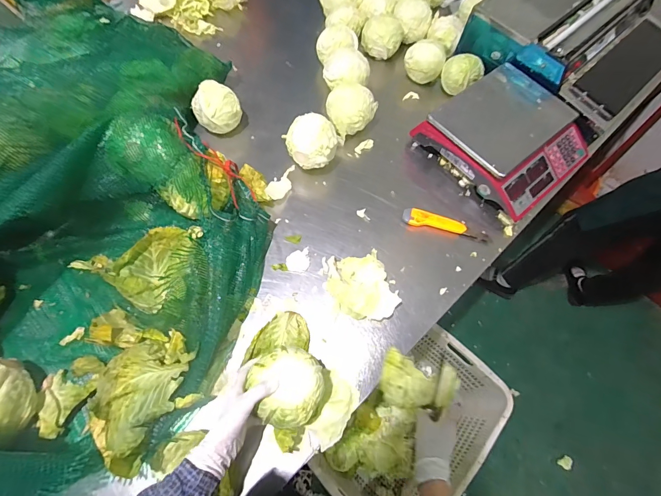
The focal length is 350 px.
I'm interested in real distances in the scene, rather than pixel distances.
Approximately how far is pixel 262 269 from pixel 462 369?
0.889 m

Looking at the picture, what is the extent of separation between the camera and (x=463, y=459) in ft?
3.674

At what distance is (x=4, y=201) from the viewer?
552 mm

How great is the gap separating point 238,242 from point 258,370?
24.2 cm

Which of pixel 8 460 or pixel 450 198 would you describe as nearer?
pixel 8 460

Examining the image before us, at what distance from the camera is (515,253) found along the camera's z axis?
61.45 inches

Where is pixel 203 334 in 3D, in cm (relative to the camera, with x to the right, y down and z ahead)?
(-21.8, 14.8, 60.8)

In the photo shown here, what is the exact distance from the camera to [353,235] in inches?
31.01

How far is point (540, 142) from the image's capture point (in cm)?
78.4

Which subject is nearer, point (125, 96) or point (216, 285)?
point (216, 285)

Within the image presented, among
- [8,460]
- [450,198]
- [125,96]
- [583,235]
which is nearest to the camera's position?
[8,460]

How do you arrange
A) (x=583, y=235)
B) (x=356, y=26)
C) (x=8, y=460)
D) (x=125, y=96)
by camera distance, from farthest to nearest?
(x=583, y=235) → (x=356, y=26) → (x=125, y=96) → (x=8, y=460)

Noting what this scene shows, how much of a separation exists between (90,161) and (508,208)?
0.856 meters

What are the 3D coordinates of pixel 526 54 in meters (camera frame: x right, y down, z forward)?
(0.479, -0.472, 0.867)

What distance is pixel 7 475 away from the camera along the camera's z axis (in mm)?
461

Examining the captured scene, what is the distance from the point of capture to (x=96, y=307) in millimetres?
691

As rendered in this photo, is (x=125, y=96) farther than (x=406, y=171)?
No

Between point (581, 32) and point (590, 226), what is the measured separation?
1.998 feet

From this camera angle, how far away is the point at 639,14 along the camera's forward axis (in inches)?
39.48

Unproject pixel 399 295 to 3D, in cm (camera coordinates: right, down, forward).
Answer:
(14.0, 9.7, 72.3)

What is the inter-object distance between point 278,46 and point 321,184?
50.0 centimetres

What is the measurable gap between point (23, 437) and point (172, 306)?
11.36 inches

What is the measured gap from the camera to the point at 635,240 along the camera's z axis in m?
1.285
